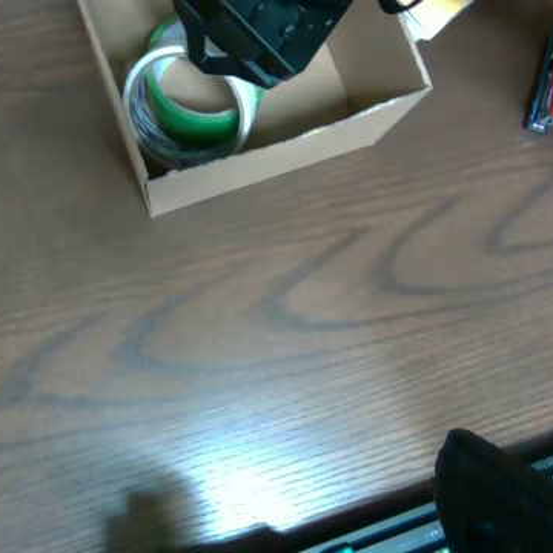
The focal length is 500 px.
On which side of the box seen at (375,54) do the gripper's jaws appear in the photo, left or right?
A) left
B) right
A)
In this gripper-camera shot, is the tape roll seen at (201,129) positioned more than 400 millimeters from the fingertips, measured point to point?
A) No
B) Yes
A)
